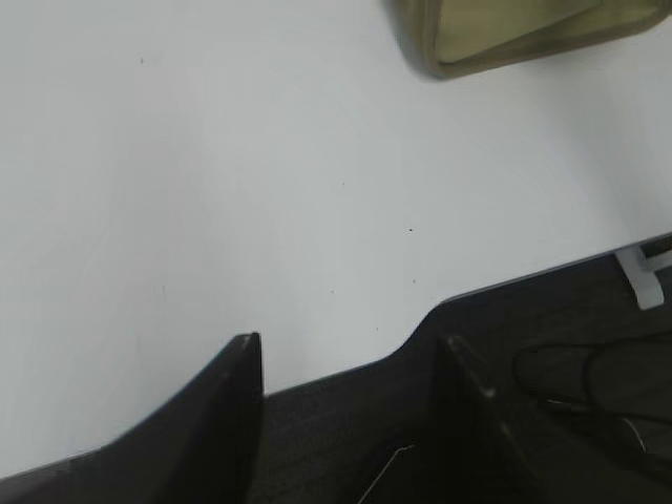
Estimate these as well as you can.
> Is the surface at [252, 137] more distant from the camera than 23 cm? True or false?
True.
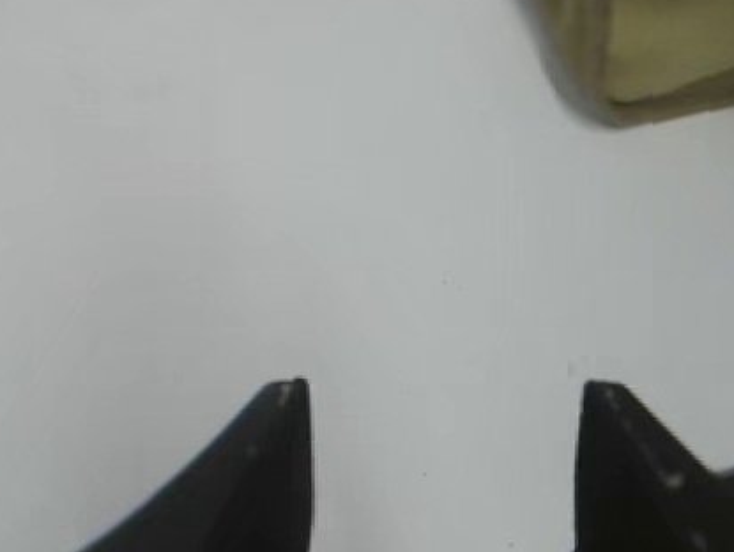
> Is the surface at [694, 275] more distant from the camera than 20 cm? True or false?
True.
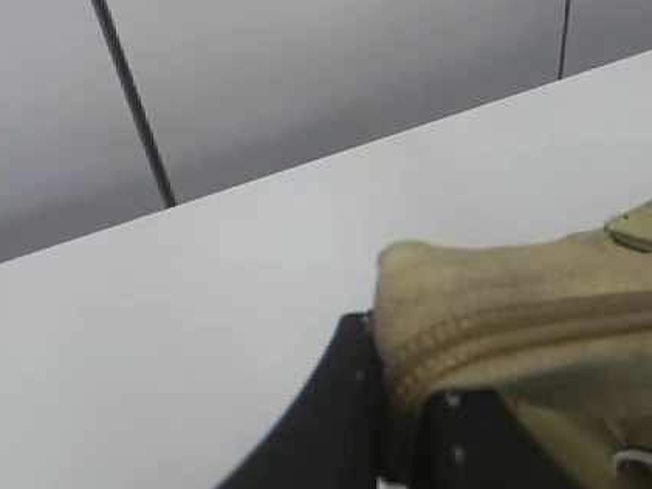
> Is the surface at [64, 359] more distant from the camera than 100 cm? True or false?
False.
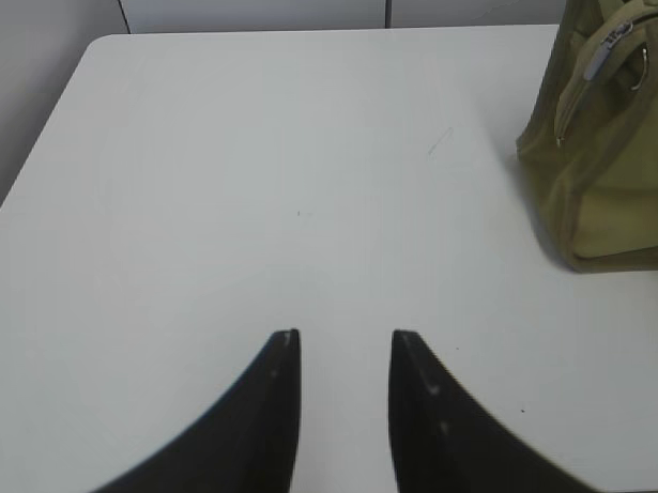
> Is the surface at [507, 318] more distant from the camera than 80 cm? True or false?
False.
